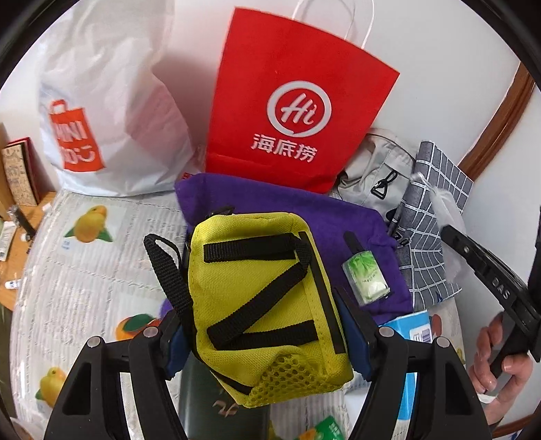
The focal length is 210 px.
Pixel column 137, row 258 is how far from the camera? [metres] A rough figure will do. 0.23 metres.
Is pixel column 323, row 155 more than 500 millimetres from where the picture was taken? No.
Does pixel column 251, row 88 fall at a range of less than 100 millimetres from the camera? No.
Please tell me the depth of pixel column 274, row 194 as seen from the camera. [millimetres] 326 millimetres.
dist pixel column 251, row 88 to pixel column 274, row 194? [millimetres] 162 millimetres.
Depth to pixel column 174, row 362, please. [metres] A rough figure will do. 0.06 metres.
